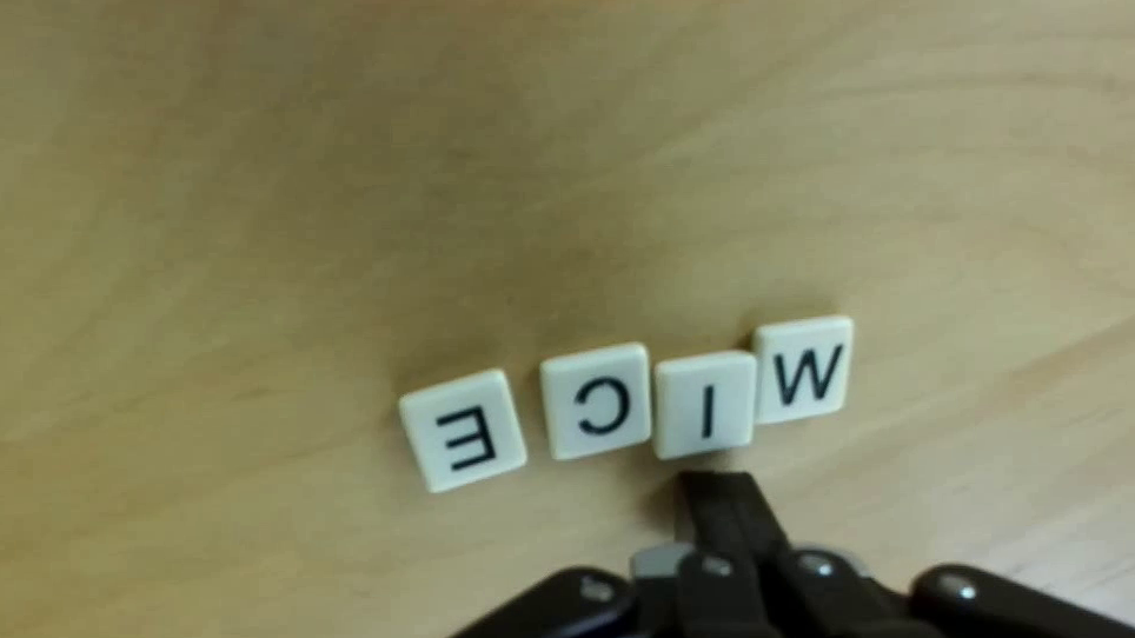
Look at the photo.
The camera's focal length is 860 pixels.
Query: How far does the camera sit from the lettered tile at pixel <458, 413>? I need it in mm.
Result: 144 millimetres
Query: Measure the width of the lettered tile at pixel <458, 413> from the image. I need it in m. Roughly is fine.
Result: 0.02 metres
